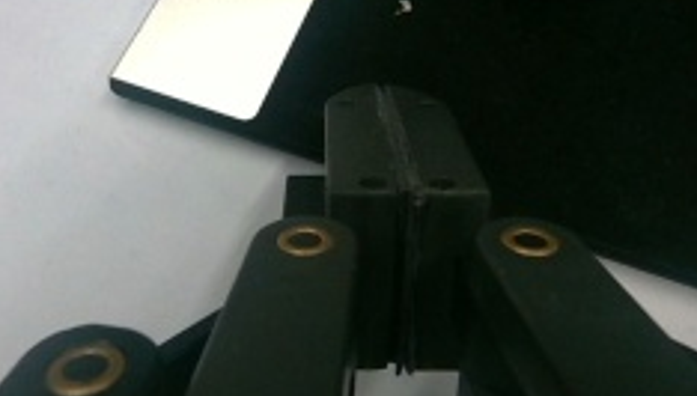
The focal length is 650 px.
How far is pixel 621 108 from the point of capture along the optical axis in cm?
10.5

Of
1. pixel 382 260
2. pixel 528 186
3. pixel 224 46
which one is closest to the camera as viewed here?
pixel 382 260

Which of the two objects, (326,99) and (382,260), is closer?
(382,260)

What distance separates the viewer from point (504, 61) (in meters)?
0.11

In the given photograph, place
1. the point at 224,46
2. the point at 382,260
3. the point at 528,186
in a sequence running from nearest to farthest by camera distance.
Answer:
the point at 382,260
the point at 528,186
the point at 224,46

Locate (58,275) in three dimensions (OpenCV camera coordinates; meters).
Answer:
(-0.048, 0.013, 0.107)

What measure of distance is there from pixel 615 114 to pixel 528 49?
0.060ft

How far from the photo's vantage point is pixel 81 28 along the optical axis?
0.13 meters

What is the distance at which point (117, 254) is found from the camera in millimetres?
109

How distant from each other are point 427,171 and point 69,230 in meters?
0.07

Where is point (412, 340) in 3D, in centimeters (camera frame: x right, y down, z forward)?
(0.8, 1.8, 8.3)

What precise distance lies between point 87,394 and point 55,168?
0.07 m

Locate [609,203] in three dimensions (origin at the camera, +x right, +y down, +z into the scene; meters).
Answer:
(0.040, 0.001, 0.099)

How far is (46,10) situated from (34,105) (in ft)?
0.07

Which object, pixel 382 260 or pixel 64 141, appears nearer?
pixel 382 260

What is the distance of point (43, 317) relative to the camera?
0.343 ft

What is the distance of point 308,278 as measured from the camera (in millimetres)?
69

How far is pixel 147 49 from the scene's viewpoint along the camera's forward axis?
0.12m

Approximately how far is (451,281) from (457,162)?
0.050ft

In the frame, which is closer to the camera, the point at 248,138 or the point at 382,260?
the point at 382,260

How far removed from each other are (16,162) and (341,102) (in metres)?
0.06

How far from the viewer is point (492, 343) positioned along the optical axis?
0.239ft

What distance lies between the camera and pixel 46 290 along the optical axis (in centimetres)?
10.6
